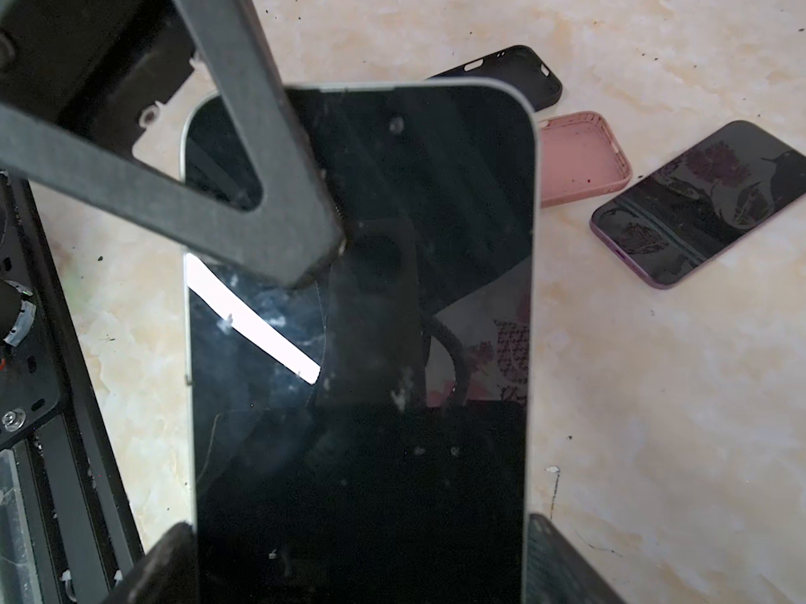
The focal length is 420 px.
The actual length of the purple-edged phone is close to 5.9 inches.
The pink case located at (581, 157) lies at a distance from the purple-edged phone located at (705, 202) of about 3.5 inches.
The width across the purple-edged phone works out to 2.8 inches.
The estimated depth of the pink case from the camera is 13.3 inches.
